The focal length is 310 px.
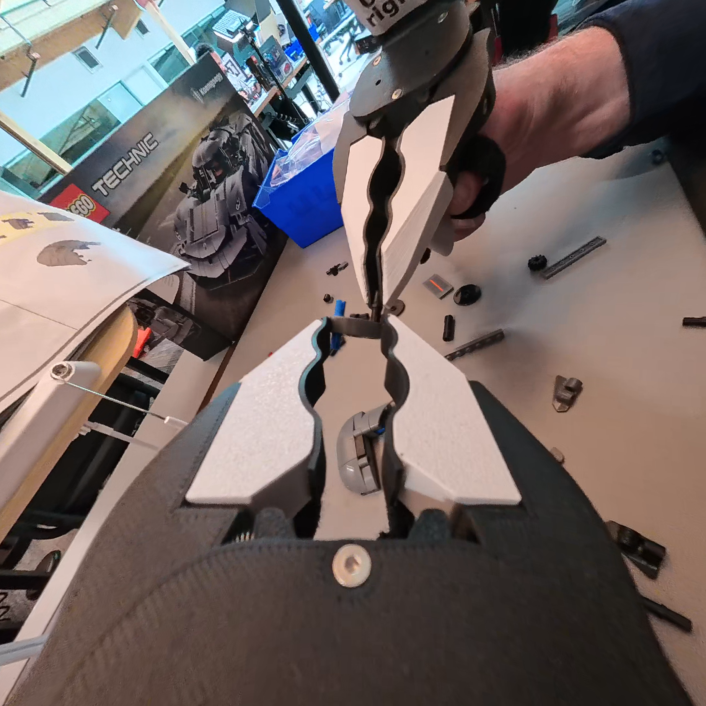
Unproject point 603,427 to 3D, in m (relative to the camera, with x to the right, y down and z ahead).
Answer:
(0.144, 0.042, 0.176)

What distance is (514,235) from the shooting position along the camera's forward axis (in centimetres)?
28.7

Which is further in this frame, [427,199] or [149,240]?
[149,240]

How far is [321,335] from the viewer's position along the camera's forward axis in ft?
0.396

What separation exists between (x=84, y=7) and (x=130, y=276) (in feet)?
25.765

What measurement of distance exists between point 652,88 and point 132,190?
1.646ft

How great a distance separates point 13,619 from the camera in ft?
4.750

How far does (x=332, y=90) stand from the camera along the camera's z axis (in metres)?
1.221

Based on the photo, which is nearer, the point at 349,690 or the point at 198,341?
the point at 349,690

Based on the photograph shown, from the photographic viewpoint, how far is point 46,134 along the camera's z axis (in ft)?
16.120

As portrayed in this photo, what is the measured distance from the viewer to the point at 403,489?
7.1 centimetres

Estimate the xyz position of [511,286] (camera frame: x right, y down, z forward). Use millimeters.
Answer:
(135, -58, 261)

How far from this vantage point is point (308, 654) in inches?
1.61

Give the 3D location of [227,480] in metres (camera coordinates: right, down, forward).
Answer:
(-0.027, 0.027, 0.066)

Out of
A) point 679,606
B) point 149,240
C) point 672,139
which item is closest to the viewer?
point 679,606

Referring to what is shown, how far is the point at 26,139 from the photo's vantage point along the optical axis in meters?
4.633

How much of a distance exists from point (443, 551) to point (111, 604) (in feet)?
0.174

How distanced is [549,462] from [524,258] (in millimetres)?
249

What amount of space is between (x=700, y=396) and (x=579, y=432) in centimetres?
5.8

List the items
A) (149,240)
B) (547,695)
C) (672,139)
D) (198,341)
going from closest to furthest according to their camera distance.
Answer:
1. (547,695)
2. (672,139)
3. (149,240)
4. (198,341)

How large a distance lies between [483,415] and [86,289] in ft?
0.989

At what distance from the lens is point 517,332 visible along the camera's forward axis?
235mm

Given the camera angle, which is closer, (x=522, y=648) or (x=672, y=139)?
(x=522, y=648)
